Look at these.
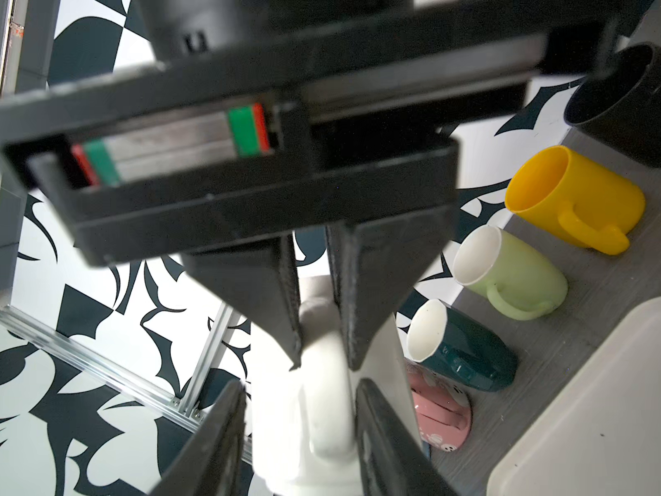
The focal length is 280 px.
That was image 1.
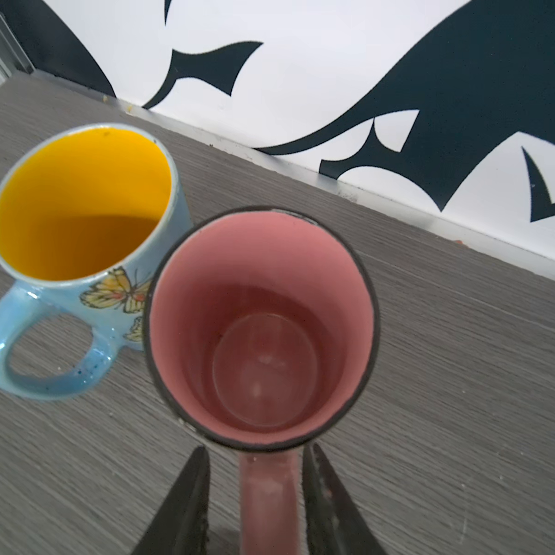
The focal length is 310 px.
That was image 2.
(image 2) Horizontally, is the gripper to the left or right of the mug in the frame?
right
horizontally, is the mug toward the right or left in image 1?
right
